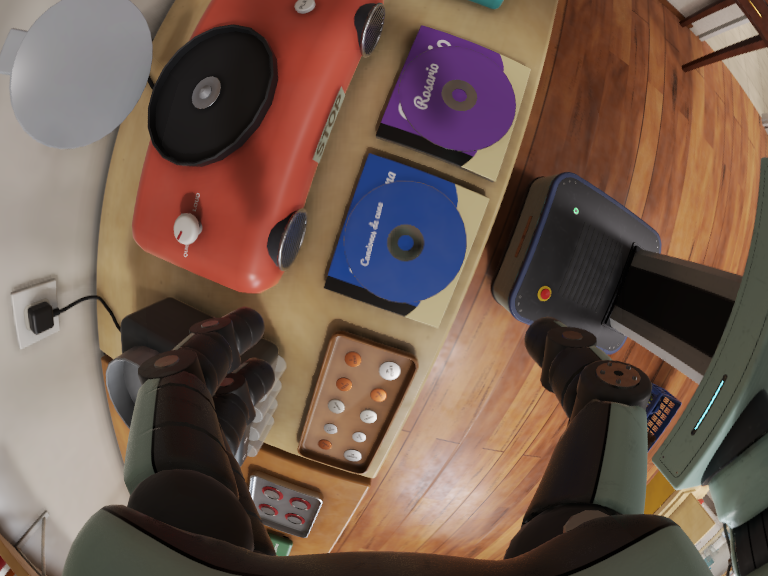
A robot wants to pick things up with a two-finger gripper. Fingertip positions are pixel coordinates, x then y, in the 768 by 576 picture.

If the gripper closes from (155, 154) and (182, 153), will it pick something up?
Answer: No

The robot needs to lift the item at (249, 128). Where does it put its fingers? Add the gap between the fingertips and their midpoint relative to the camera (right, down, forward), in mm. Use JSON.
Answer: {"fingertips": [[164, 169], [177, 144]], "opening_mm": 27, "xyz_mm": [-193, -118, 209]}

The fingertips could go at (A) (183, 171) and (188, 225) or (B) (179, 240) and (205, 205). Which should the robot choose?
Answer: B

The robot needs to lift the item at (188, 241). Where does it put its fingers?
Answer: [[193, 199], [197, 254]]

